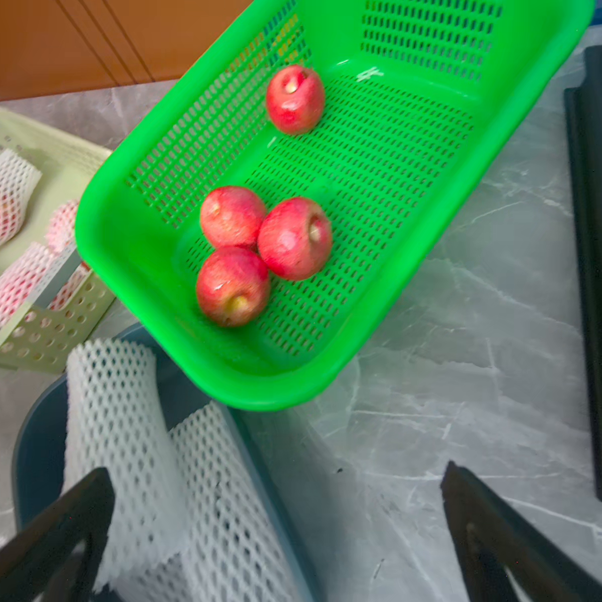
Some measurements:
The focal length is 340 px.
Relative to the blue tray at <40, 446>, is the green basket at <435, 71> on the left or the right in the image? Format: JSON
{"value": "right"}
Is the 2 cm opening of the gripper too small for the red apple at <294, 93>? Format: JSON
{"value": true}
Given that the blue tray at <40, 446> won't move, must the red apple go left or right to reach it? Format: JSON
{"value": "left"}
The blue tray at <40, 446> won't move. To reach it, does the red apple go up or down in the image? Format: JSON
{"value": "down"}
